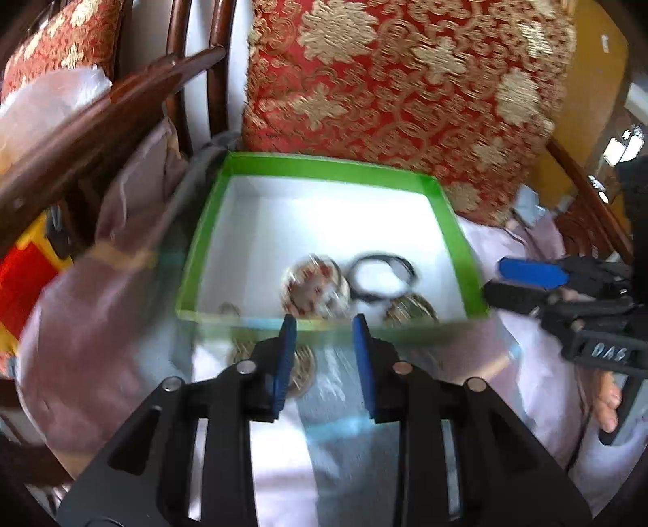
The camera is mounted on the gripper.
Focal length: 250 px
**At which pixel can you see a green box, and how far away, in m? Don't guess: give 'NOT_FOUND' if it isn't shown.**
(320, 166), 0.290 m

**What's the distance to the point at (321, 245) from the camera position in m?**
0.298 m

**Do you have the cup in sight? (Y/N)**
N

